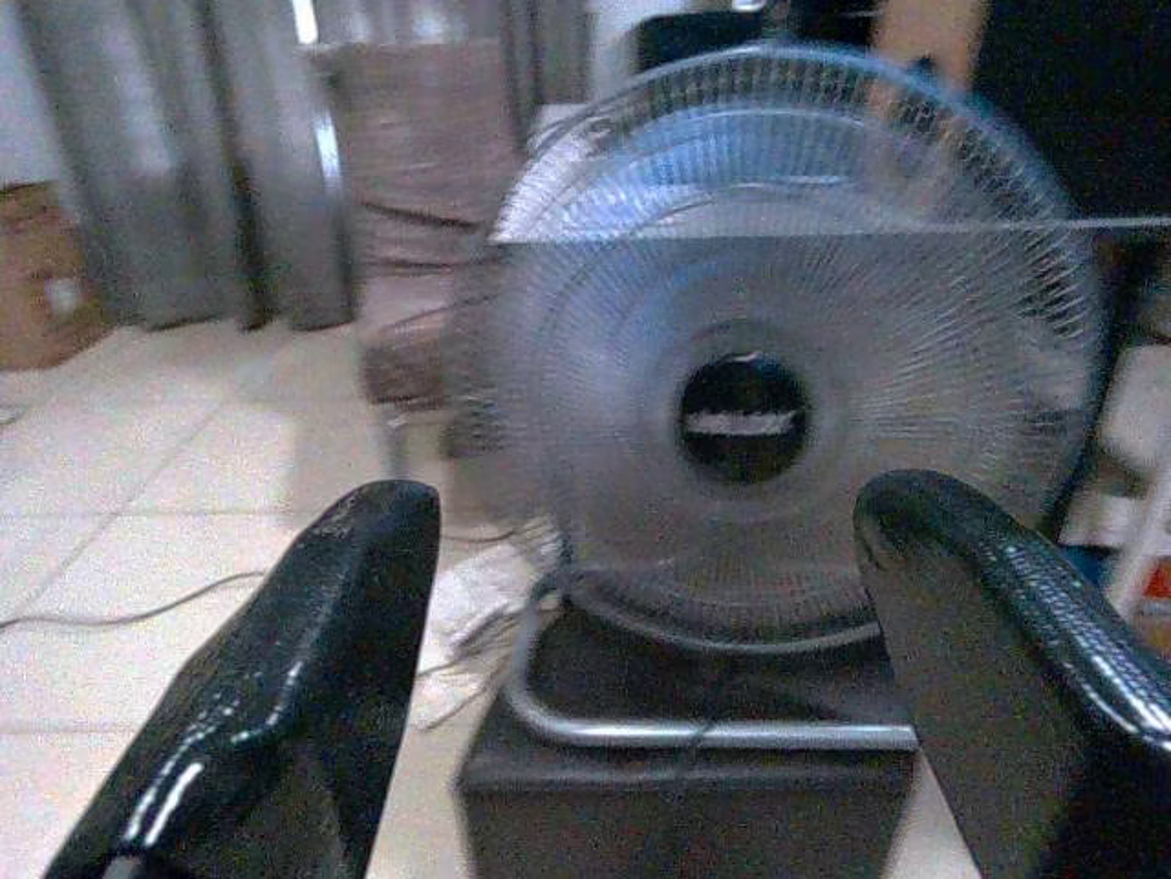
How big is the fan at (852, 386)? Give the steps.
Actual span ≈ 43.1 cm
Endpoints: (493, 238), (1067, 475)
Apparent span = √((1067 − 493)² + (475 − 238)²) = 621 px
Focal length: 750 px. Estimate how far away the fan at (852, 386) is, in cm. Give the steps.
Distance from the camera = focal length × actual span ÷ apparent span = 750 × 43.1 ÷ 621 = 52.1 cm
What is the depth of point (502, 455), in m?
0.567
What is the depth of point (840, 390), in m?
0.493
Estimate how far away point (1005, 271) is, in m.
0.470
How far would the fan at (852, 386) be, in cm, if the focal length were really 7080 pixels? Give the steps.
Distance from the camera = focal length × actual span ÷ apparent span = 7080 × 43.1 ÷ 621 = 491.4 cm
